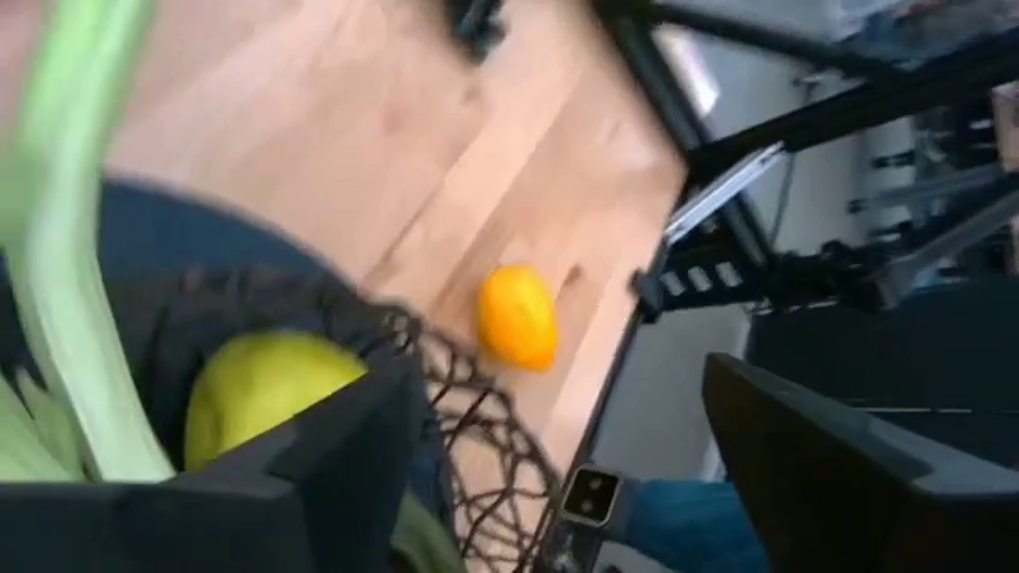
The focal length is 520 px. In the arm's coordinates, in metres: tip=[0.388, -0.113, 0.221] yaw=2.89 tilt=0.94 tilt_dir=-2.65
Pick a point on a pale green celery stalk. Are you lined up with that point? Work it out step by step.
Pale green celery stalk: at (51, 167)
Spot straight below the gripper: (229, 399)
Gap right in the picture ≈ -0.084 m
Gap up in the picture ≈ 0.047 m
Picture right, in the arm's axes = (cos(yaw), sin(yaw)) = (cos(2.89), sin(2.89)) = (-0.969, 0.249)
Picture up, in the arm's axes = (-sin(yaw), cos(yaw)) = (-0.249, -0.969)
Move = gap right * picture right + gap up * picture up = -0.084 * (-0.969, 0.249) + 0.047 * (-0.249, -0.969) = (0.070, -0.066) m
Target = tip + move = (0.388, -0.113) + (0.070, -0.066) = (0.458, -0.179) m
Length of the move = sqrt(0.070^2 + (-0.066)^2) = 0.096 m
Lined up (within 0.02 m)? 0.096 >= 0.02, so no
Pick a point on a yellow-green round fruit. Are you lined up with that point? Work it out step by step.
Yellow-green round fruit: at (274, 371)
Spot straight below the gripper: (229, 399)
Gap right in the picture ≈ -0.011 m (measured in the arm's xy plane; from this camera angle, the point appears right of the landing spot)
Gap up in the picture ≈ 0.008 m
Picture right, in the arm's axes = (cos(yaw), sin(yaw)) = (cos(2.89), sin(2.89)) = (-0.969, 0.249)
Picture up, in the arm's axes = (-sin(yaw), cos(yaw)) = (-0.249, -0.969)
Move = gap right * picture right + gap up * picture up = -0.011 * (-0.969, 0.249) + 0.008 * (-0.249, -0.969) = (0.009, -0.010) m
Target = tip + move = (0.388, -0.113) + (0.009, -0.010) = (0.397, -0.123) m
Length of the move = sqrt(0.009^2 + (-0.010)^2) = 0.013 m
Lined up (within 0.02 m)? 0.013 < 0.02, so yes
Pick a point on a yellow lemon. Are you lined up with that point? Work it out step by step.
Yellow lemon: at (515, 296)
Spot straight below the gripper: (229, 399)
Gap right in the picture ≈ 0.158 m
Gap up in the picture ≈ 0.071 m
Picture right, in the arm's axes = (cos(yaw), sin(yaw)) = (cos(2.89), sin(2.89)) = (-0.969, 0.249)
Picture up, in the arm's axes = (-sin(yaw), cos(yaw)) = (-0.249, -0.969)
Move = gap right * picture right + gap up * picture up = 0.158 * (-0.969, 0.249) + 0.071 * (-0.249, -0.969) = (-0.171, -0.029) m
Target = tip + move = (0.388, -0.113) + (-0.171, -0.029) = (0.217, -0.142) m
Length of the move = sqrt((-0.171)^2 + (-0.029)^2) = 0.173 m
Lined up (within 0.02 m)? 0.173 >= 0.02, so no
